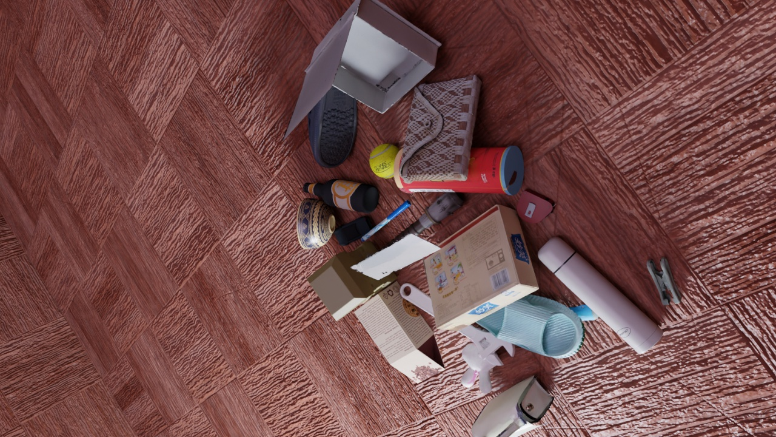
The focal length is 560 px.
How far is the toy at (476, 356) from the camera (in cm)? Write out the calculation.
Opposite edges: (480, 329), (480, 391)
Real span across the view: about 12.4 cm
Span in pixels = 391 - 329 = 62 px
Depth = focal length * real span / span in pixels = 560 * 12.4 / 62 = 112.0 cm
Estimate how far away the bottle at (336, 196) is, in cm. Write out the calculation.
Opposite edges: (303, 187), (378, 201)
Real span across the view: about 16.2 cm
Span in pixels = sqrt((378 - 303)^2 + (201 - 187)^2) = 76 px
Depth = focal length * real span / span in pixels = 560 * 16.2 / 76 = 119.4 cm
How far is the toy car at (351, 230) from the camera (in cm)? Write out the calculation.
Opposite edges: (336, 238), (373, 222)
Real span across the view: about 8.7 cm
Span in pixels = sqrt((373 - 336)^2 + (238 - 222)^2) = 40 px
Depth = focal length * real span / span in pixels = 560 * 8.7 / 40 = 121.8 cm
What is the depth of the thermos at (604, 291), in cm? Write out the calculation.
Opposite edges: (543, 244), (654, 345)
Real span across the view: about 24.4 cm
Span in pixels = sqrt((654 - 543)^2 + (345 - 244)^2) = 150 px
Depth = focal length * real span / span in pixels = 560 * 24.4 / 150 = 91.1 cm
